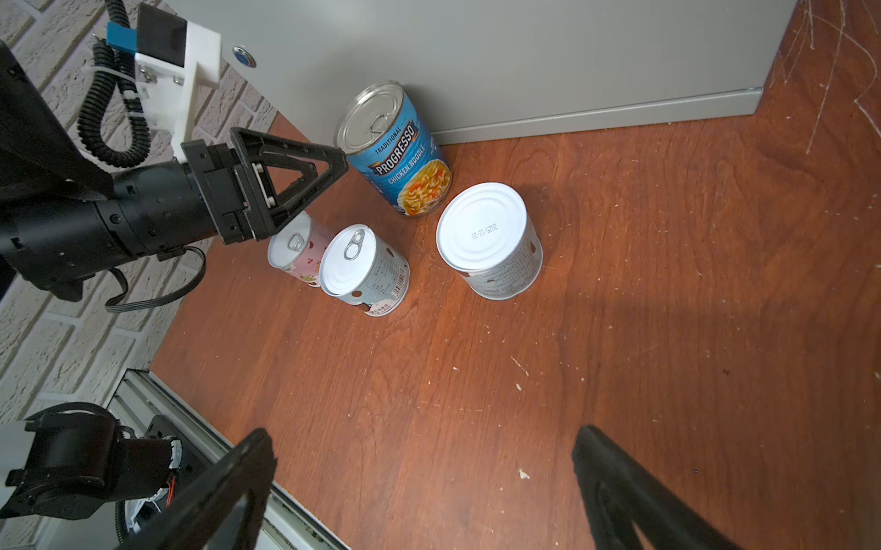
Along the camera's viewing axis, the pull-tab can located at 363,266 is 298 millimeters out.
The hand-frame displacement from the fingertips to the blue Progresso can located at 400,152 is 17 millimeters to the left, 47 millimeters up and 249 millimeters forward.
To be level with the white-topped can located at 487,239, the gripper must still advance 162 millimeters.
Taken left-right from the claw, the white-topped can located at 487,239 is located 53 millimeters to the right.
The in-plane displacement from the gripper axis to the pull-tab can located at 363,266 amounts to 53 millimeters to the left and 45 millimeters down.
